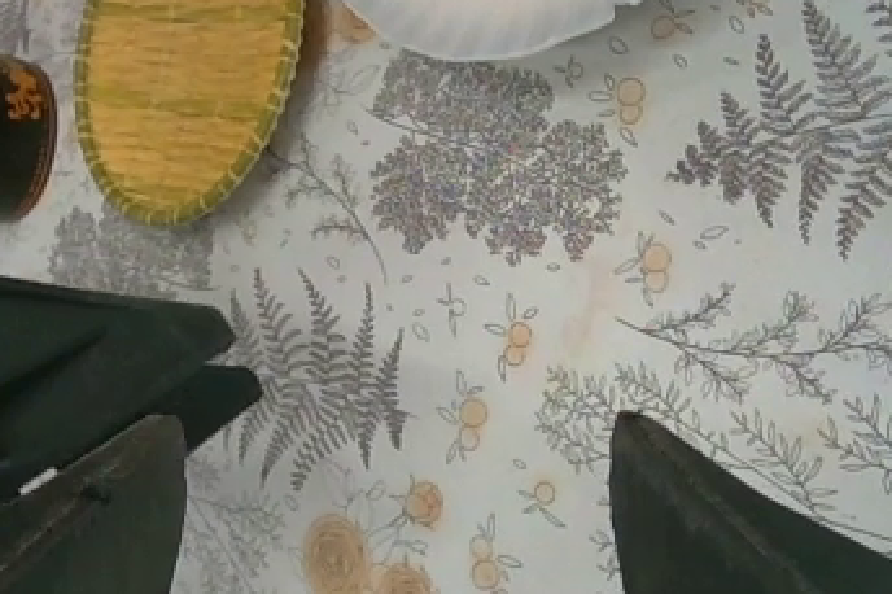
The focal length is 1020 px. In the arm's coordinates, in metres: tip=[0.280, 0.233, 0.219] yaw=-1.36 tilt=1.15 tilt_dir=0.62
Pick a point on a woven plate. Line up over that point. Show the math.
Woven plate: pixel (190, 40)
Spot straight below the gripper: (859, 439)
Error right in the image ≈ -0.308 m
Error up in the image ≈ 0.198 m
Image right, in the arm's axes = (cos(yaw), sin(yaw)) = (cos(-1.36), sin(-1.36)) = (0.209, -0.978)
Image up, in the arm's axes = (-sin(yaw), cos(yaw)) = (0.978, 0.209)
Move = error right × image right + error up × image up = -0.308 × (0.209, -0.978) + 0.198 × (0.978, 0.209) = (0.129, 0.343) m
Goal = tip + move = (0.280, 0.233) + (0.129, 0.343) = (0.409, 0.576) m
Length of the move = √(0.129² + 0.343²) = 0.366 m
Lined up to begin with (within 0.02 m)? 0.366 ≥ 0.02, so no
